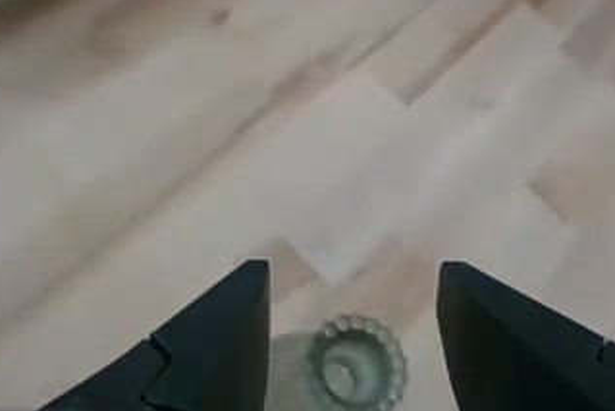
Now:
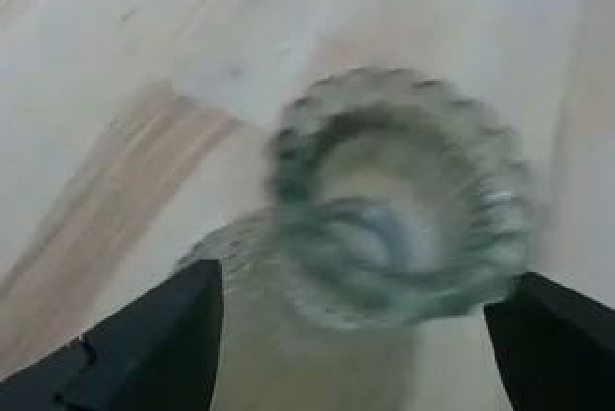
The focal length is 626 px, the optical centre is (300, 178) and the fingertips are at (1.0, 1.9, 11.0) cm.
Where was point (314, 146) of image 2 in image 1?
[329, 341]
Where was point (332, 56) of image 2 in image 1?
[388, 247]
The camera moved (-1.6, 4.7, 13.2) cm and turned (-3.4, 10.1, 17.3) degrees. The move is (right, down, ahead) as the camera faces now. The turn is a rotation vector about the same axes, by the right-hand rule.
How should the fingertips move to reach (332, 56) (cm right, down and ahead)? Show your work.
In image 1: (388, 247)
Lens distortion: small
Without the rotation = (388, 247) rotated by (3.4, -10.1, -17.3) degrees = (289, 197)
Shift in y = 197 - 56 = 141 px
Pixels from centre = 197 - 178 = 19 px
Depth = (focal length × move down - pixels from centre × move ahead) / shift = (626 × 4.7 - 19 × 13.2) / 141 = (2942.2 - 250.8) / 141 = 2691.4 / 141 = 19.1 cm
Right of the camera = (x - centre x) × depth / focal length = (332 - 300) × 19.1 / 626 = 1.0 cm
Down from the camera = (y - centre y) × depth / focal length = (56 - 178) × 19.1 / 626 = -3.7 cm
From the fingertips = (right, down, depth) - fingertips = (1.0, -3.7, 19.1) - (1.0, 1.9, 11.0) = (0.0, -5.6, 8.1) cm
Is that point where the fingertips would close? no
